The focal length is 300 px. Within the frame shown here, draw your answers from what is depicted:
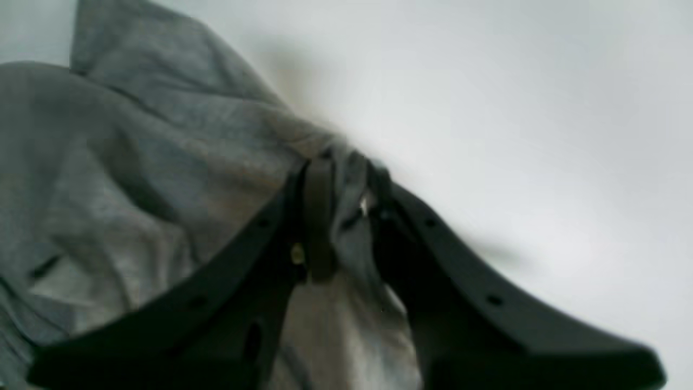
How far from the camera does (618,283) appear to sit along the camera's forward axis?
6.06 inches

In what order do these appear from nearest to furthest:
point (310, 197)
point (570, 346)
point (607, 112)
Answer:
point (570, 346)
point (310, 197)
point (607, 112)

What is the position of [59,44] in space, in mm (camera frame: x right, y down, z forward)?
(-201, -105, 204)

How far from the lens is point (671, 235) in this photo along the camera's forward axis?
0.486 feet

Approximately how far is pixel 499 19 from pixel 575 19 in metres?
0.04

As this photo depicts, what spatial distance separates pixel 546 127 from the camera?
154 millimetres

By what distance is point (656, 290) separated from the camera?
15.1 cm

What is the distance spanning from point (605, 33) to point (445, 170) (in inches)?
3.91

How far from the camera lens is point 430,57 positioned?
0.16 m

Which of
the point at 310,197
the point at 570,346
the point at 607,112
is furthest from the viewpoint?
the point at 607,112

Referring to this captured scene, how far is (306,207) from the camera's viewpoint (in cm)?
9.5

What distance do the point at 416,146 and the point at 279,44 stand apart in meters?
0.10

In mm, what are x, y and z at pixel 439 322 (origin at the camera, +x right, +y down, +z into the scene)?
(22, 30, 71)

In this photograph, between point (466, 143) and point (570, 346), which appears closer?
point (570, 346)

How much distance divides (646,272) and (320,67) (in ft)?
0.68

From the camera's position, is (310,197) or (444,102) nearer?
(310,197)

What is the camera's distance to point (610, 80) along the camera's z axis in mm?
145

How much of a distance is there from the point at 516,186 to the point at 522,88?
51 mm

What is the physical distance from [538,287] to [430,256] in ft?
0.42

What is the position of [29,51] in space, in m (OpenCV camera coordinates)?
(-0.233, -0.105, 0.212)

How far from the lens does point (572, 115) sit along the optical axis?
0.495 feet

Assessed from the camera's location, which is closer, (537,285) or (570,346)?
(570,346)

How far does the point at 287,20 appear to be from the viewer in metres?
0.17
